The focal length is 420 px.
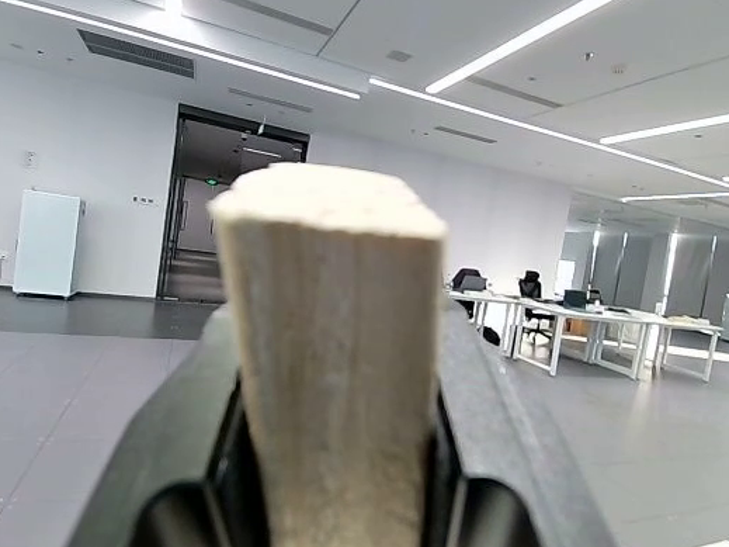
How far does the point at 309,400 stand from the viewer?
58 millimetres

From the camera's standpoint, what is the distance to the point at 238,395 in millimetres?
61

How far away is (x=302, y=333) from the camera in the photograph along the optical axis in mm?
56

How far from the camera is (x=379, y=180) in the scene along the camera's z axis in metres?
0.070

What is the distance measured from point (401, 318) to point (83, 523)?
0.148ft

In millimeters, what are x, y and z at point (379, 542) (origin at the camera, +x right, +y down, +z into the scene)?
(2, 42, 65)

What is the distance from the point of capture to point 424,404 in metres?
0.058

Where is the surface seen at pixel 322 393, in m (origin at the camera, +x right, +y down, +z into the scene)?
(-0.006, 0.016, 0.058)

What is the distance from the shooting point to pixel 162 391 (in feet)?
0.204

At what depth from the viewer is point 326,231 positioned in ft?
0.170

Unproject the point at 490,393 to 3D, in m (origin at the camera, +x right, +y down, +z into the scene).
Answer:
(0.018, 0.017, 0.061)

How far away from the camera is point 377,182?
0.069 meters

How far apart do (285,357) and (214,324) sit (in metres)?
0.022

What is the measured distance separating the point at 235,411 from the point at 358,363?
1.9 centimetres

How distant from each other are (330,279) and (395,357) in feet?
0.045

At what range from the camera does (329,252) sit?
0.172ft
